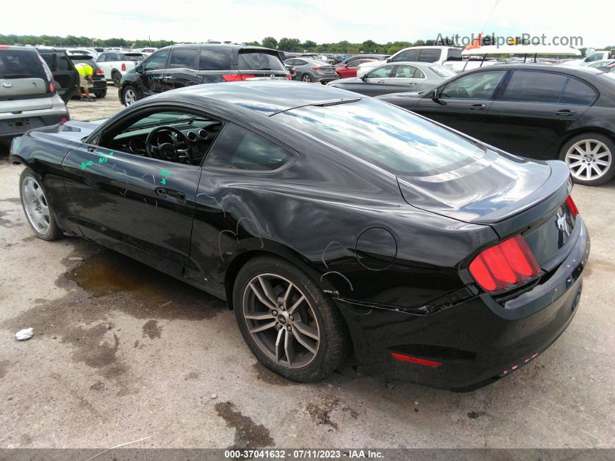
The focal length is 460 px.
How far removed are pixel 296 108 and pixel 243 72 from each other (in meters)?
7.02

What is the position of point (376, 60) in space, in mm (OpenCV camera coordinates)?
(3555, -8745, 23671)

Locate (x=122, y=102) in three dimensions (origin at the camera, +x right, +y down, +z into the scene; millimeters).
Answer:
(-4730, -3268, 11820)

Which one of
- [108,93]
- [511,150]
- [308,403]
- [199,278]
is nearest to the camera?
[308,403]

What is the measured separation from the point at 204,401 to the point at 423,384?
113cm

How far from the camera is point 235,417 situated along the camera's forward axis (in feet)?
7.63

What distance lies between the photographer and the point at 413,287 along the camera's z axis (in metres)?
1.97

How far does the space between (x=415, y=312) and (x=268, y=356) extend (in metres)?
1.00

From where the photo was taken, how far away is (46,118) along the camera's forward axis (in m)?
7.39

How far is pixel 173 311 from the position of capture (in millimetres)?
3272

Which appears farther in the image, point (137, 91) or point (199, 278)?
point (137, 91)

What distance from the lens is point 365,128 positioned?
107 inches

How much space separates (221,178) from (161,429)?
4.39 feet

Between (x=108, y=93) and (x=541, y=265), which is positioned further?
(x=108, y=93)

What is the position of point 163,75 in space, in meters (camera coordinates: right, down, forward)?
(-3.15, -3.40, 10.13)

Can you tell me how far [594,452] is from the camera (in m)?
2.10

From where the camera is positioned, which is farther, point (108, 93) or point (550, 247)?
point (108, 93)

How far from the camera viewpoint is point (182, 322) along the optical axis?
314cm

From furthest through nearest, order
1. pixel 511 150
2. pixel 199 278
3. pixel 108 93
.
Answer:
pixel 108 93
pixel 511 150
pixel 199 278

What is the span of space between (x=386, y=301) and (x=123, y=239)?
213 centimetres

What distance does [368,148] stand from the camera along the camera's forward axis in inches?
97.7

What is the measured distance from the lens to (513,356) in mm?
2041

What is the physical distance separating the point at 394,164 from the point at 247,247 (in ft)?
2.89
